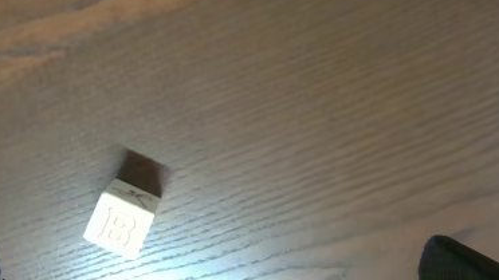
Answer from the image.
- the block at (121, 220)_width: 1.2 inches
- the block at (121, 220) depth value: 9.1 inches
